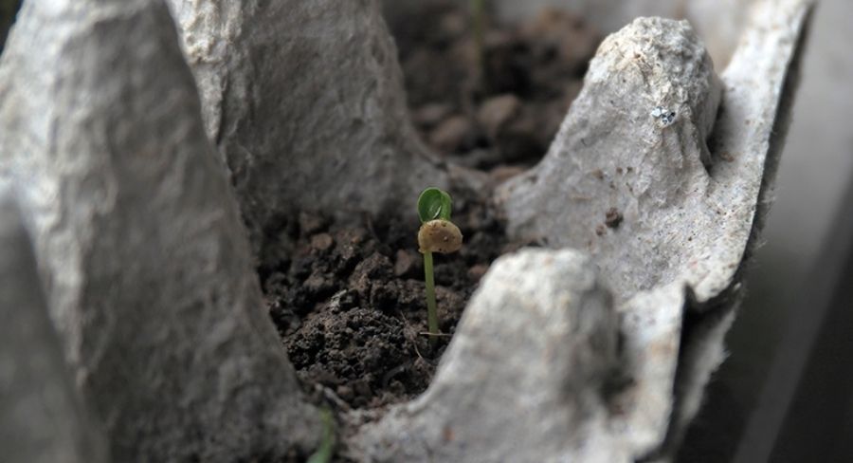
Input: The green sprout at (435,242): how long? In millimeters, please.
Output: Around 19mm.
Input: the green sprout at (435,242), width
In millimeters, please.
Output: Around 5mm.
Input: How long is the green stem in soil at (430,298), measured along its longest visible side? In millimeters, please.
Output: Around 12mm.
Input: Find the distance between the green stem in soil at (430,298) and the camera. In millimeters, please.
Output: Around 196mm.
